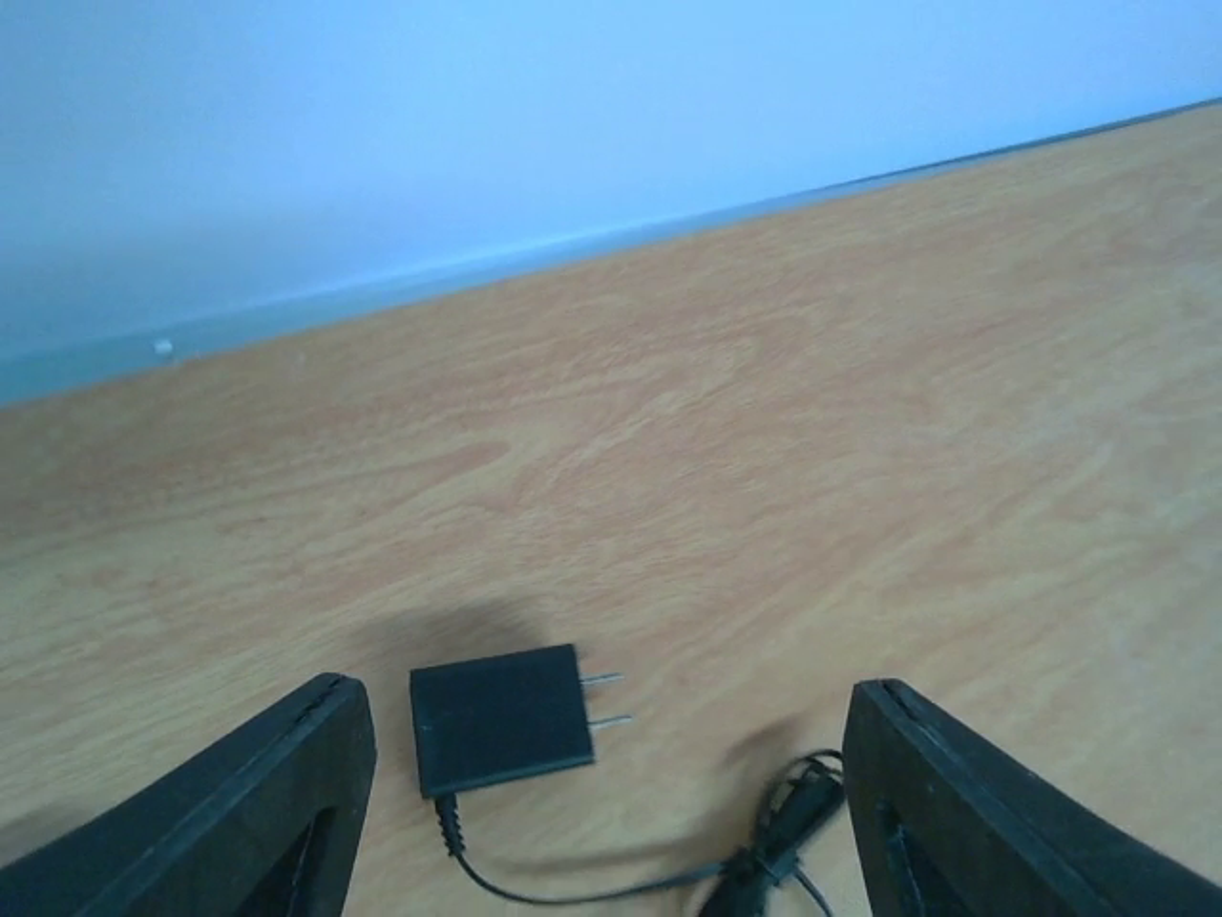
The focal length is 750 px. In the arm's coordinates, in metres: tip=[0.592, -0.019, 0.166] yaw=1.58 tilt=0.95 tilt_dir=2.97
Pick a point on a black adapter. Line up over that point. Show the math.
Black adapter: at (499, 719)
Where the gripper would land: (504, 780)
Error right in the picture ≈ -0.002 m
Error up in the picture ≈ 0.015 m
Picture right, in the arm's axes = (cos(yaw), sin(yaw)) = (cos(1.58), sin(1.58)) = (-0.009, 1.000)
Picture up, in the arm's axes = (-sin(yaw), cos(yaw)) = (-1.000, -0.009)
Move = error right × picture right + error up × picture up = -0.002 × (-0.009, 1.000) + 0.015 × (-1.000, -0.009) = (-0.015, -0.002) m
Target = tip + move = (0.592, -0.019) + (-0.015, -0.002) = (0.577, -0.021) m
Distance to move = √((-0.015)² + (-0.002)²) = 0.015 m
Lined up to begin with (within 0.02 m)? 0.015 < 0.02, so yes
